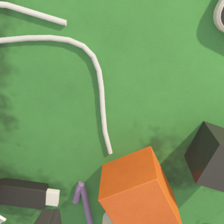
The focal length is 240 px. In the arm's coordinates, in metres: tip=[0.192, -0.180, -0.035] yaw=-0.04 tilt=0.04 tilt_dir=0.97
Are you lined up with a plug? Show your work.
Plug: at (24, 193)
Spot straight below the gripper: (138, 149)
Error right in the picture: about -0.088 m
Error up in the picture: about -0.034 m
Picture right, in the arm's axes = (cos(yaw), sin(yaw)) = (cos(-0.04), sin(-0.04)) = (0.999, -0.040)
Picture up, in the arm's axes = (-sin(yaw), cos(yaw)) = (0.040, 0.999)
Move = error right * picture right + error up * picture up = -0.088 * (0.999, -0.040) + (-0.034) * (0.040, 0.999) = (-0.089, -0.030) m
New position = tip + move = (0.192, -0.180) + (-0.089, -0.030) = (0.103, -0.210) m
Distance to move = sqrt((-0.089)^2 + (-0.030)^2) = 0.094 m
Lined up (within 0.02 m)? 0.094 >= 0.02, so no
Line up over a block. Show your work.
Block: at (137, 191)
Spot straight below the gripper: (138, 149)
Error right in the picture: about -0.003 m
Error up in the picture: about -0.006 m
Picture right, in the arm's axes = (cos(yaw), sin(yaw)) = (cos(-0.04), sin(-0.04)) = (0.999, -0.040)
Picture up, in the arm's axes = (-sin(yaw), cos(yaw)) = (0.040, 0.999)
Move = error right * picture right + error up * picture up = -0.003 * (0.999, -0.040) + (-0.006) * (0.040, 0.999) = (-0.003, -0.006) m
New position = tip + move = (0.192, -0.180) + (-0.003, -0.006) = (0.189, -0.186) m
Distance to move = sqrt((-0.003)^2 + (-0.006)^2) = 0.007 m
Lined up to begin with (within 0.02 m)? 0.007 < 0.02, so yes
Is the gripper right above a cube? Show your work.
Cube: at (222, 159)
Spot straight below the gripper: (138, 149)
Error right in the picture: about 0.049 m
Error up in the picture: about 0.013 m (measured parallel to the ground, though from here the point appears below the landing spot)
Picture right, in the arm's axes = (cos(yaw), sin(yaw)) = (cos(-0.04), sin(-0.04)) = (0.999, -0.040)
Picture up, in the arm's axes = (-sin(yaw), cos(yaw)) = (0.040, 0.999)
Move = error right * picture right + error up * picture up = 0.049 * (0.999, -0.040) + 0.013 * (0.040, 0.999) = (0.049, 0.011) m
New position = tip + move = (0.192, -0.180) + (0.049, 0.011) = (0.241, -0.169) m
Distance to move = sqrt(0.049^2 + 0.011^2) = 0.050 m
Lined up (within 0.02 m)? 0.050 >= 0.02, so no
